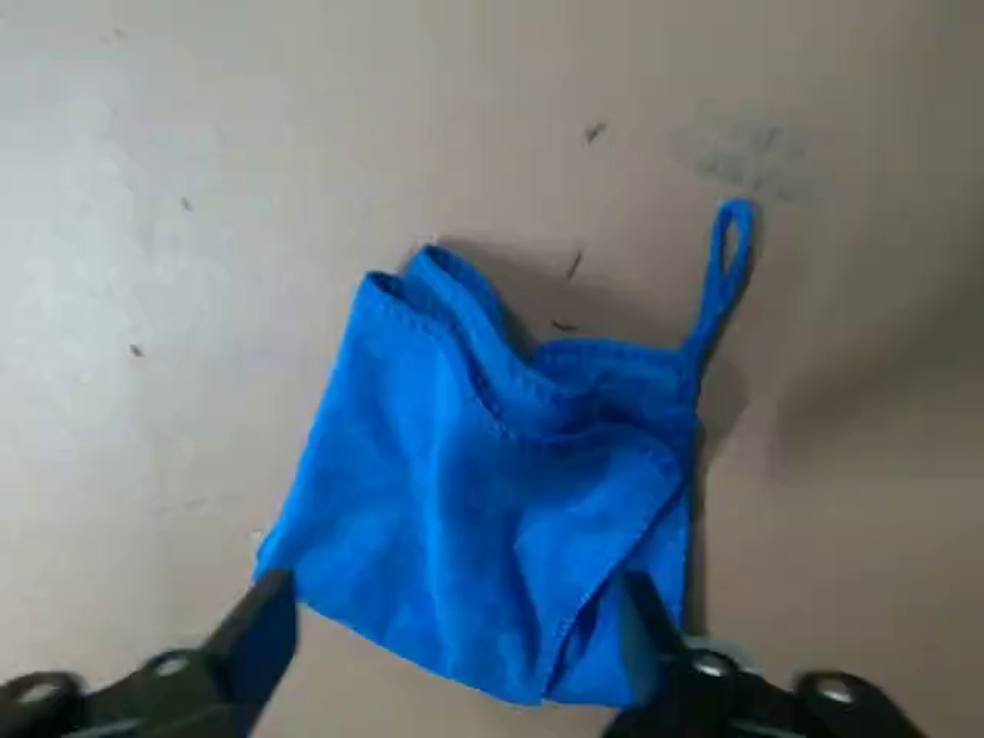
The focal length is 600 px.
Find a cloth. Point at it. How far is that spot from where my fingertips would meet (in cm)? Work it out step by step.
Where the fingertips would meet: at (461, 580), depth ≈ 15.6 cm
Cloth: at (480, 483), depth ≈ 18.8 cm
Forward = object depth - fingertip depth = 18.8 - 15.6 = 3.2 cm
Right of the fingertips ≈ 0.4 cm
Down from the fingertips ≈ -1.9 cm
Straight-line distance = sqrt(forward^2 + right^2 + down^2) = sqrt(3.2^2 + 0.4^2 + (-1.9)^2) = 3.7 cm
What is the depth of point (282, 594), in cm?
13.1
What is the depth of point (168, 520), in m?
0.226
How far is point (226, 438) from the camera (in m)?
0.209
